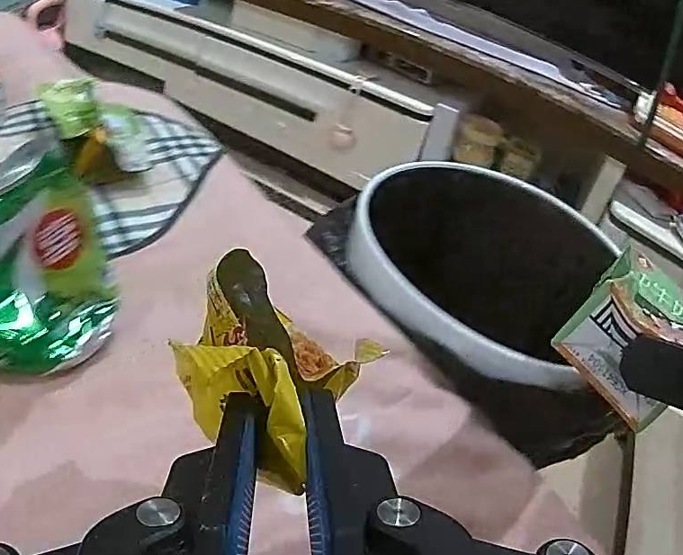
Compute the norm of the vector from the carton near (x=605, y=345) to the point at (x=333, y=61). 112.1 centimeters
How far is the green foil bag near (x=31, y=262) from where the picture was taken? 19.6 centimeters
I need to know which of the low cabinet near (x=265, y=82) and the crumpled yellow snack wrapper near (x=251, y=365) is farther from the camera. the low cabinet
